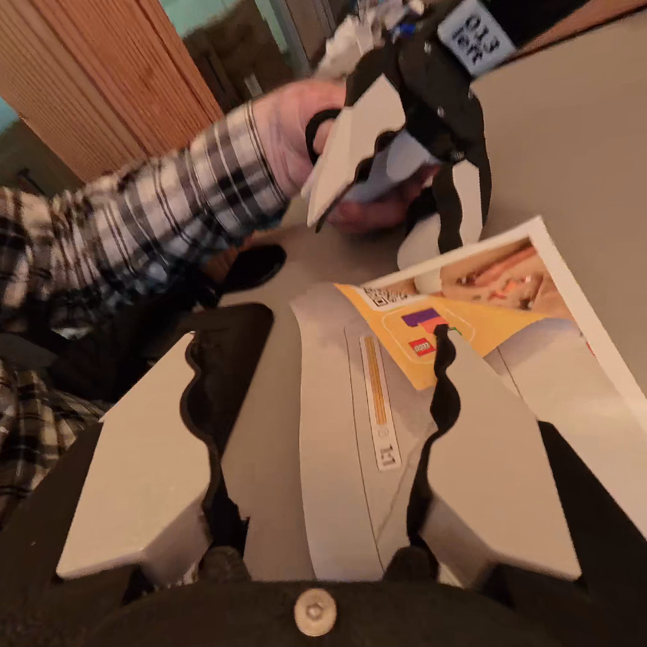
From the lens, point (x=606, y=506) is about 6.5 cm away.
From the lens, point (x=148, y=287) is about 38.4 cm away.
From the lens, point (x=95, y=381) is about 58.2 cm away.
